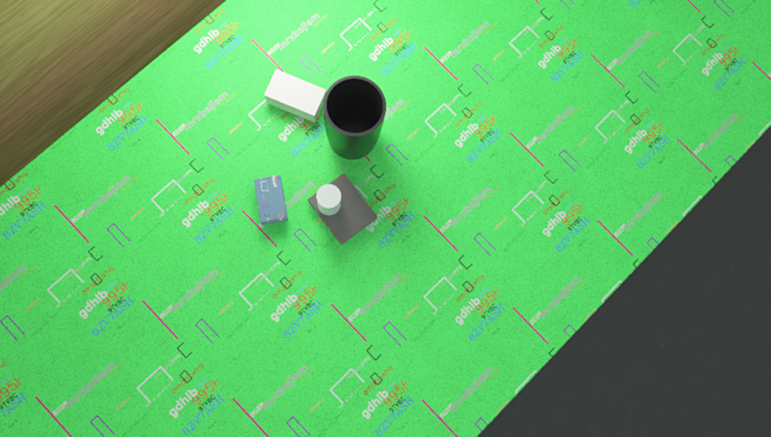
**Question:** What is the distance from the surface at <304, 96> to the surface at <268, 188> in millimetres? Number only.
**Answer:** 168

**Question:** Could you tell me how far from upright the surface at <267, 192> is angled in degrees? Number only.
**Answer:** 90

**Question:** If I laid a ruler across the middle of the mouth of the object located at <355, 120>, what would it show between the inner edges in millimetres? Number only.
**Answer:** 87

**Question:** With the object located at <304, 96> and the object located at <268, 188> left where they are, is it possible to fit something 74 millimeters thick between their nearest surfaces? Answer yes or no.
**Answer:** Yes

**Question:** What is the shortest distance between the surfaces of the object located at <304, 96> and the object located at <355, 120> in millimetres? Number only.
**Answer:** 23

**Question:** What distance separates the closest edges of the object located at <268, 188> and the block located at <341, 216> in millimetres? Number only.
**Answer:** 38

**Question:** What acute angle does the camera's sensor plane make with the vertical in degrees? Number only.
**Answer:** 80

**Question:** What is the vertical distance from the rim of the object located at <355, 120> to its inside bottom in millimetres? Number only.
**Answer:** 157

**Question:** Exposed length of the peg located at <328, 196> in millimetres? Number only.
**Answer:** 68

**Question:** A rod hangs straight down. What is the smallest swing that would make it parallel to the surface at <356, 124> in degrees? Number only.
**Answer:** 90

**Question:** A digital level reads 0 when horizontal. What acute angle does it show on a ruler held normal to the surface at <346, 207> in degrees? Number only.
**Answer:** 90

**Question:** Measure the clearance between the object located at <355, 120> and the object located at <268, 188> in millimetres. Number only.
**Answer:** 99

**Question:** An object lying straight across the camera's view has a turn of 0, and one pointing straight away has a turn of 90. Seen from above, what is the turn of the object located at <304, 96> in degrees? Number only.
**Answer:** 22

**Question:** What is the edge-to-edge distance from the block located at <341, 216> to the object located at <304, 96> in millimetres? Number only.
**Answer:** 107

